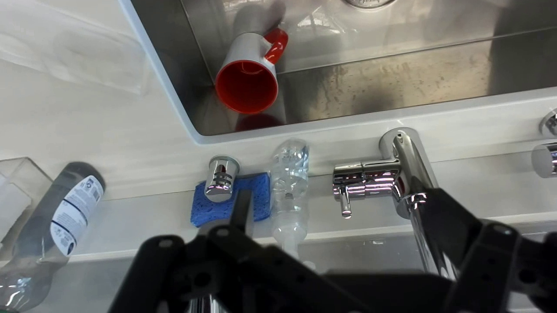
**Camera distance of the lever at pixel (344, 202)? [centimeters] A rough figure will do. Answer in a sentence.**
The lever at pixel (344, 202) appears at a camera distance of 34 centimeters.

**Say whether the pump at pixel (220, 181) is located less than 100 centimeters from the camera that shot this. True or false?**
true

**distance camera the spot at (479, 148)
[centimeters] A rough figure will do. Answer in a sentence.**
The spot at (479, 148) lies at roughly 44 centimeters from the camera.

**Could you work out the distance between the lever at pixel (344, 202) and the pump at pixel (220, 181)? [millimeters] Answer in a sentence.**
distance from the lever at pixel (344, 202) to the pump at pixel (220, 181) is roughly 174 millimeters

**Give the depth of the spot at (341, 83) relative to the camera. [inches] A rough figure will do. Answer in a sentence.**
The range from the camera to the spot at (341, 83) is 20 inches.

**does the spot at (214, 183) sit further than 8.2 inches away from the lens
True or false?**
true

